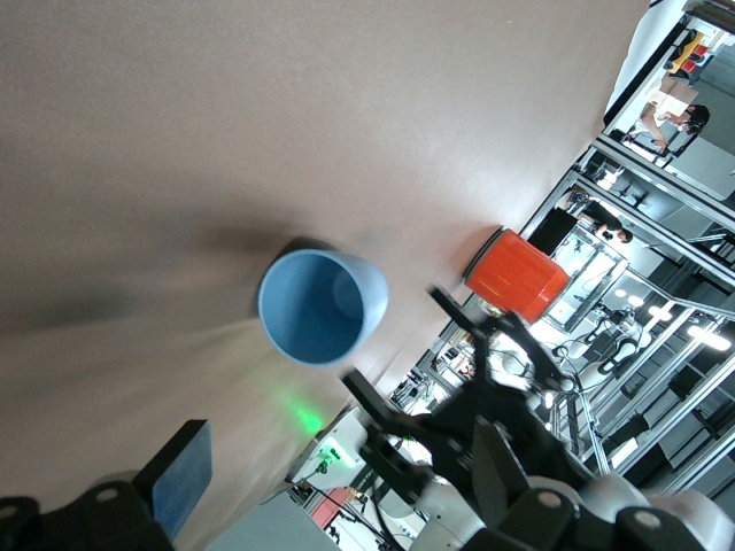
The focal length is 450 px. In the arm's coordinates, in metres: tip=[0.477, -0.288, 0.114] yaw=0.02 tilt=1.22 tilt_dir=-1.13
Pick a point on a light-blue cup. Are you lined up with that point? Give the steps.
Light-blue cup: pixel (323, 299)
Spot straight below the gripper: (142, 256)
Gap right in the image ≈ 0.081 m
Gap up in the image ≈ -0.172 m
Image right, in the arm's axes = (cos(yaw), sin(yaw)) = (cos(0.02), sin(0.02)) = (1.000, 0.020)
Image up, in the arm's axes = (-sin(yaw), cos(yaw)) = (-0.020, 1.000)
Move = gap right · image right + gap up · image up = 0.081 · (1.000, 0.020) + (-0.172) · (-0.020, 1.000) = (0.084, -0.170) m
New position = tip + move = (0.477, -0.288) + (0.084, -0.170) = (0.561, -0.458) m
Length of the move = √(0.084² + (-0.170)²) = 0.190 m
Lined up (within 0.02 m)? 0.190 ≥ 0.02, so no
